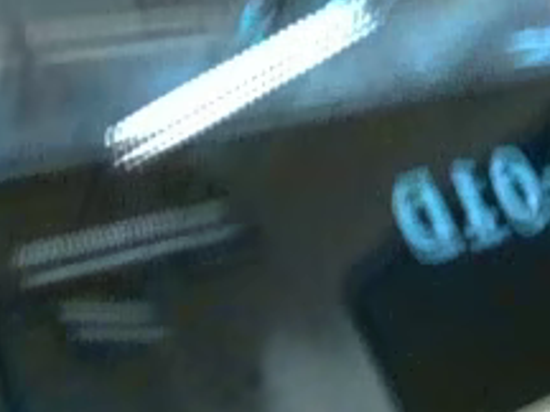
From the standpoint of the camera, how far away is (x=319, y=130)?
109.7cm

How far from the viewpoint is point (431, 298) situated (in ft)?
3.256

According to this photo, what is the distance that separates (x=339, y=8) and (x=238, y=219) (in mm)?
387

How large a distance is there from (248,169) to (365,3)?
348mm

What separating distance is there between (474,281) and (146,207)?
0.411m

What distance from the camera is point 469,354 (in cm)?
96.3

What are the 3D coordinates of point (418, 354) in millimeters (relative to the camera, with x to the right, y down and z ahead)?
(170, 175, 953)

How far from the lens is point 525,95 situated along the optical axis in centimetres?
117.5

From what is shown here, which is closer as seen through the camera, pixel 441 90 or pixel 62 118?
pixel 62 118

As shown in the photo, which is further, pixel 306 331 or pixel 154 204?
pixel 154 204

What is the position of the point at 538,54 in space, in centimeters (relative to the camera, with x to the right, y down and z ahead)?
(39.3, -22.5, 122.1)

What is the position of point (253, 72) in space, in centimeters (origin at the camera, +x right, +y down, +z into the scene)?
(-2.6, -17.6, 113.0)

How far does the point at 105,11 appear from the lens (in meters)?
1.132

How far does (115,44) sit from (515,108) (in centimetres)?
55.2

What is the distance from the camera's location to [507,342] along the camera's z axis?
97.9 cm

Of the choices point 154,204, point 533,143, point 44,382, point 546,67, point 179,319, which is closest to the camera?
point 44,382

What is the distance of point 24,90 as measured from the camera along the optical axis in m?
1.071

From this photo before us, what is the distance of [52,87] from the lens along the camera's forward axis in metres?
1.083

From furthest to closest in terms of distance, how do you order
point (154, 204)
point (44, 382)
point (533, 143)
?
point (533, 143) → point (154, 204) → point (44, 382)

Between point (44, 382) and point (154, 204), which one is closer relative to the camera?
point (44, 382)

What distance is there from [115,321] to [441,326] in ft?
1.243

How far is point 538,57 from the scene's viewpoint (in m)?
1.222

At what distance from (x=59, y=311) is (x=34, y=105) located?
285 millimetres
